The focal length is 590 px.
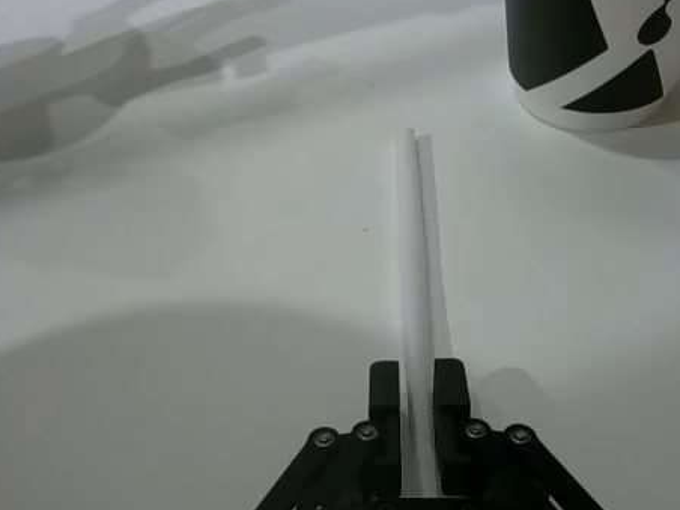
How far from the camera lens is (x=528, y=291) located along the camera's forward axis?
0.635ft

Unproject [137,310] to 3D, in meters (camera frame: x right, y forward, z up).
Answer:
(-0.072, 0.214, -0.020)

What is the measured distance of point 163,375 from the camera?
19.4 centimetres

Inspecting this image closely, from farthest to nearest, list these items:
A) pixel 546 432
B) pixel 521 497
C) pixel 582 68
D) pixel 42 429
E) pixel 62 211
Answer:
pixel 62 211
pixel 582 68
pixel 42 429
pixel 546 432
pixel 521 497

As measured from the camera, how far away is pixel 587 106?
22.4cm

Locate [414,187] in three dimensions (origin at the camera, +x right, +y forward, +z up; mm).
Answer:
(29, 230, 26)

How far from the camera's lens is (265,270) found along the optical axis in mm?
217

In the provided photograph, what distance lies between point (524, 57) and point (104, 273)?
17.9 cm

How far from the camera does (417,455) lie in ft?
0.554

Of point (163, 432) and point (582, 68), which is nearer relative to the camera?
point (163, 432)

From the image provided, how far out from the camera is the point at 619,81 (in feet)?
0.691

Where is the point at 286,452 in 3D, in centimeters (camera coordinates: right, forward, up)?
(-1.6, 17.0, -5.8)

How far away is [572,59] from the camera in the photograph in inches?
8.25

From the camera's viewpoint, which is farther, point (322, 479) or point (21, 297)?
point (21, 297)

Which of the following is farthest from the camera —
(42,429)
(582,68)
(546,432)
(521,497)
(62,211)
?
(62,211)

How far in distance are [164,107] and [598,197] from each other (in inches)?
7.84

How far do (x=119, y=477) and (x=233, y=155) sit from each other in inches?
5.51

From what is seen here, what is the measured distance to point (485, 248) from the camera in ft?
0.681

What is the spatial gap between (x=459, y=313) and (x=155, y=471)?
4.15 inches

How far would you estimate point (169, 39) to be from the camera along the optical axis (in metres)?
0.328

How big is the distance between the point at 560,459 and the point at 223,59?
24.7 cm

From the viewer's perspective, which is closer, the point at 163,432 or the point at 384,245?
the point at 163,432

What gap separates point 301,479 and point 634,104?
0.183 meters
